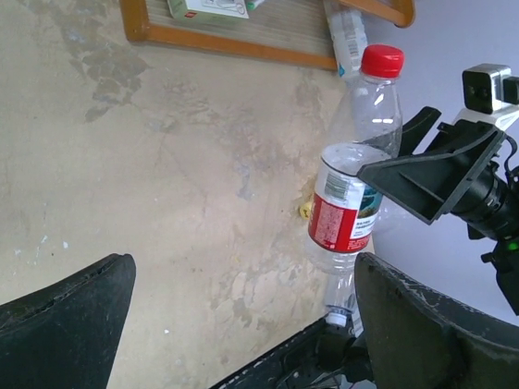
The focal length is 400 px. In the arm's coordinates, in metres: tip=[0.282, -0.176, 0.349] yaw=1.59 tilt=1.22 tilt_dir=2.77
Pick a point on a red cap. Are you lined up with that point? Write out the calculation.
Red cap: pixel (380, 63)
Where the gripper would land, going straight down: (2, 269)
Error right in the picture ~ 0.158 m
Error up in the picture ~ 0.153 m
Picture right, in the arm's axes = (cos(yaw), sin(yaw)) = (cos(1.59), sin(1.59)) = (-0.019, 1.000)
Picture up, in the arm's axes = (-sin(yaw), cos(yaw)) = (-1.000, -0.019)
Move = error right * picture right + error up * picture up = 0.158 * (-0.019, 1.000) + 0.153 * (-1.000, -0.019) = (-0.156, 0.155) m
New position = tip + move = (0.282, -0.176) + (-0.156, 0.155) = (0.126, -0.021) m
Distance to move = sqrt((-0.156)**2 + 0.155**2) = 0.220 m
Lined up (within 0.02 m)? 0.220 >= 0.02, so no
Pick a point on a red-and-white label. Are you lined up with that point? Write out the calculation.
Red-and-white label: pixel (345, 209)
Where the gripper would land, going straight down: (2, 269)
Error right in the picture ~ 0.207 m
Error up in the picture ~ 0.054 m
Picture right, in the arm's axes = (cos(yaw), sin(yaw)) = (cos(1.59), sin(1.59)) = (-0.019, 1.000)
Picture up, in the arm's axes = (-sin(yaw), cos(yaw)) = (-1.000, -0.019)
Move = error right * picture right + error up * picture up = 0.207 * (-0.019, 1.000) + 0.054 * (-1.000, -0.019) = (-0.058, 0.206) m
New position = tip + move = (0.282, -0.176) + (-0.058, 0.206) = (0.224, 0.030) m
Distance to move = sqrt((-0.058)**2 + 0.206**2) = 0.214 m
Lined up (within 0.02 m)? 0.214 >= 0.02, so no
